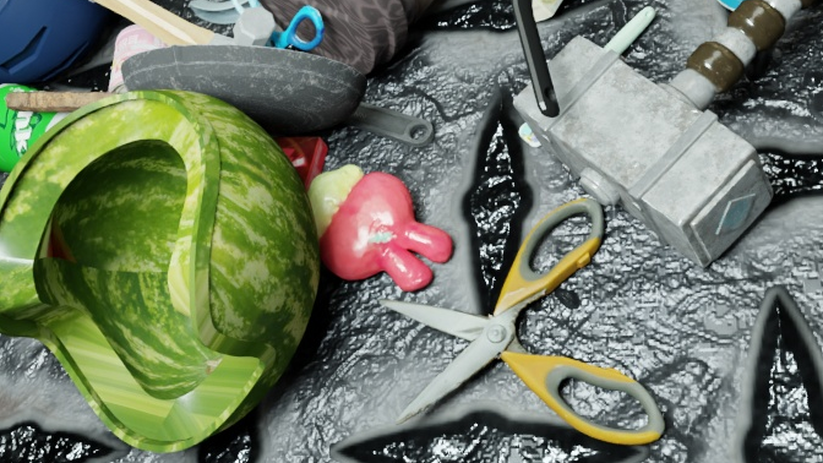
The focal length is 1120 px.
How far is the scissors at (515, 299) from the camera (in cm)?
80.3
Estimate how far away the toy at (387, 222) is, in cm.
89.5
